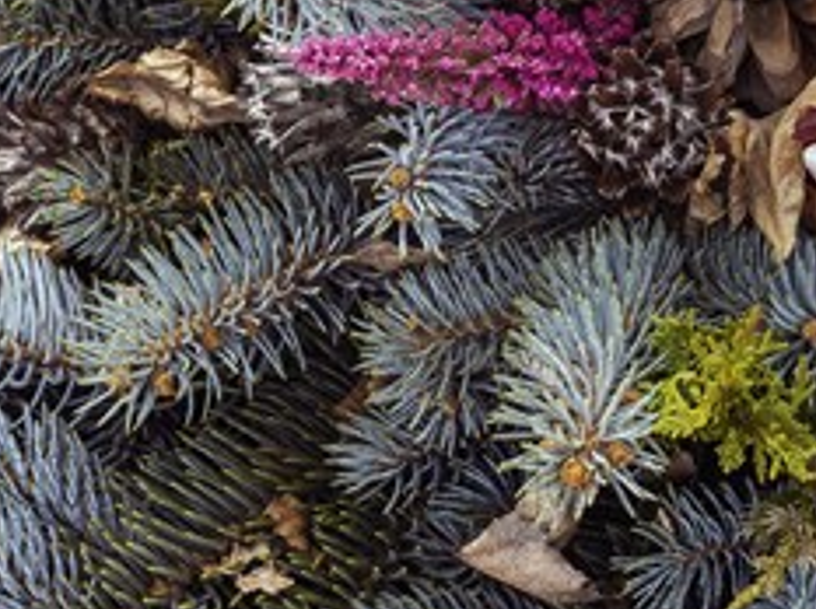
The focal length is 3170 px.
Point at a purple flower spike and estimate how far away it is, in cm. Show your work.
Pixel: (464, 64)
Opposite edges: (292, 57), (597, 64)
Size in pixels = √((597 − 292)² + (64 − 57)²) = 305 px
True size ≈ 6.0 cm
Distance from the camera = focal length × true size / size in pixels = 3170 × 6.0 / 305 = 62.4 cm
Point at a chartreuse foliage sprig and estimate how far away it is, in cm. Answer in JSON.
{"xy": [737, 397], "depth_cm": 63.7}
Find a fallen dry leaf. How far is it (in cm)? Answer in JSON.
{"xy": [772, 159], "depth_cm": 65.3}
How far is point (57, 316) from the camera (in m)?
0.695
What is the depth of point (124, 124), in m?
0.723
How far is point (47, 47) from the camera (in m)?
0.720
